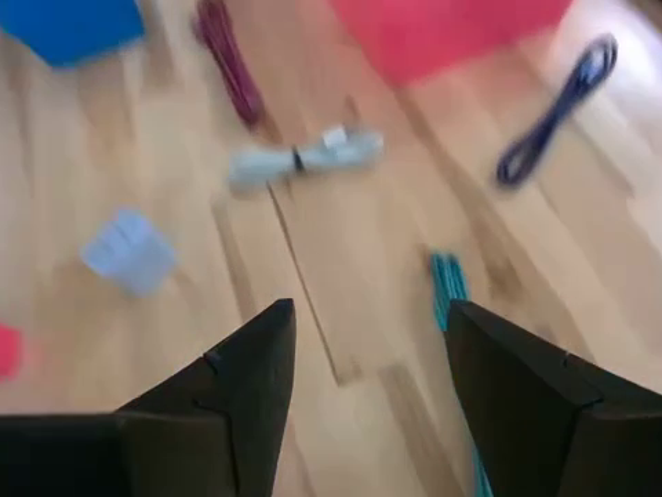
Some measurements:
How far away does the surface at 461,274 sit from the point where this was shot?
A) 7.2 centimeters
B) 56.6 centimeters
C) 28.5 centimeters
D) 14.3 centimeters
C
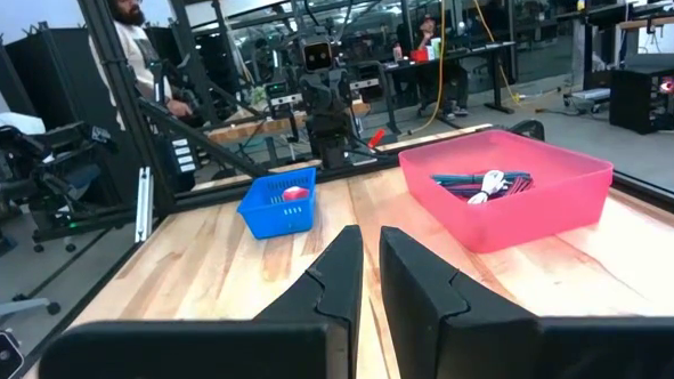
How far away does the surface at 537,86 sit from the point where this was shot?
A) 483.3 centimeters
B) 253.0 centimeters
A
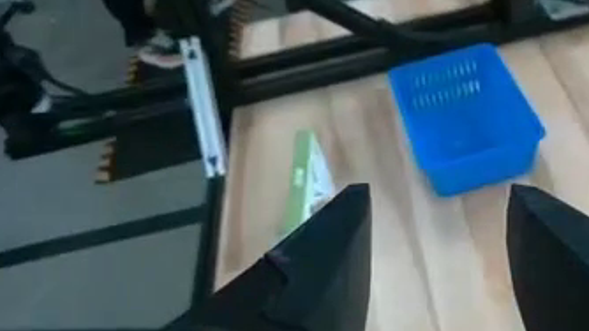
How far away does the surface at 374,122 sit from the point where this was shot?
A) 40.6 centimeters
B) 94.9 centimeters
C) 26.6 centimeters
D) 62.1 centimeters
D
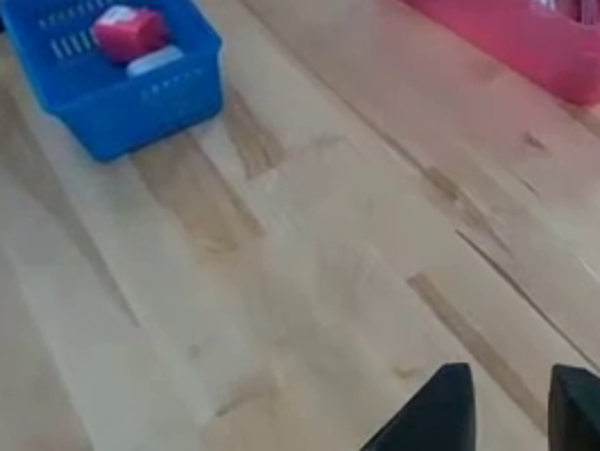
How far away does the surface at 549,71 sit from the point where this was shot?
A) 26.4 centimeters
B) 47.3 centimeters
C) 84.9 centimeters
B
